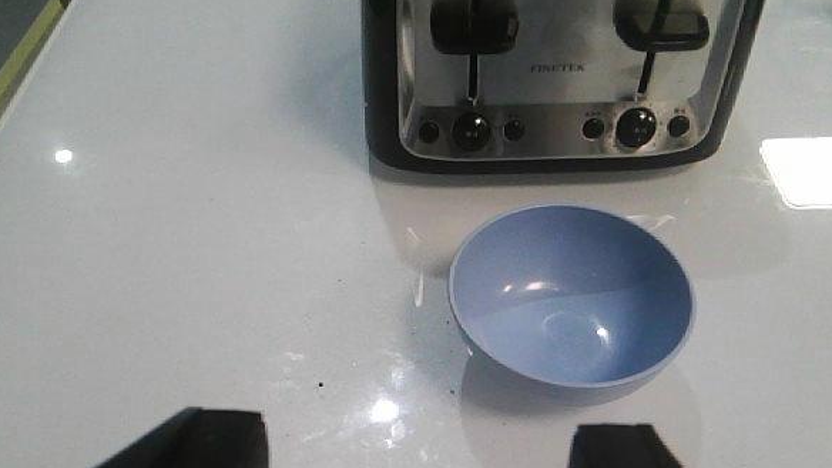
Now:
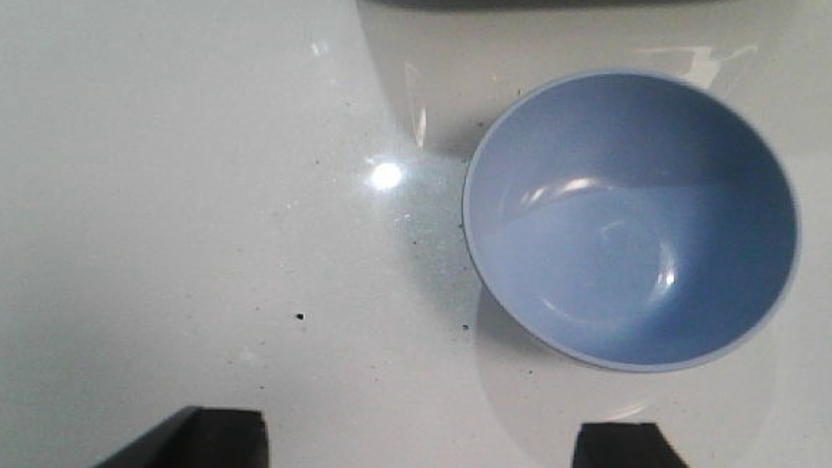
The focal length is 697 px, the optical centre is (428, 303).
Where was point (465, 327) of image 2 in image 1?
[452, 392]
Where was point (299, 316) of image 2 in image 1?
[320, 384]
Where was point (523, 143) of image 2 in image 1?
[492, 254]
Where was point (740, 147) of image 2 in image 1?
[649, 253]
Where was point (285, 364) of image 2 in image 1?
[306, 418]
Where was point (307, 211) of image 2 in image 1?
[329, 312]
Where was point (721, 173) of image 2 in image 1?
[640, 274]
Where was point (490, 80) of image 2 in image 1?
[470, 228]
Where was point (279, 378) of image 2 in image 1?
[301, 429]
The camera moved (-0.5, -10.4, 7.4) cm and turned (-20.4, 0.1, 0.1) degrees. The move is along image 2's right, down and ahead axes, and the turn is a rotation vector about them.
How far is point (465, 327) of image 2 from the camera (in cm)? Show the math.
Same point in image 1: (452, 392)
Lens distortion: small
Corrected for the turn = (452, 392) rotated by (20.4, -0.1, -0.1) degrees = (451, 140)
Parallax in y = 140 - 327 = -187 px
Pixels from centre = 140 - 303 = -163 px
Depth = (focal length × move down - pixels from centre × move ahead) / parallax = (697 × (-10.4) - (-163) × 7.4) / (-187) = (-7248.8 - (-1206.2)) / (-187) = -6042.6 / (-187) = 32.3 cm
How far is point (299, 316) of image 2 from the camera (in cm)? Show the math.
Same point in image 1: (320, 384)
Lens distortion: small
Corrected for the turn = (320, 384) rotated by (20.4, -0.1, -0.1) degrees = (316, 132)
Parallax in y = 132 - 316 = -184 px
Pixels from centre = 132 - 303 = -171 px
Depth = (focal length × move down - pixels from centre × move ahead) / parallax = (697 × (-10.4) - (-171) × 7.4) / (-184) = (-7248.8 - (-1265.4)) / (-184) = -5983.4 / (-184) = 32.5 cm
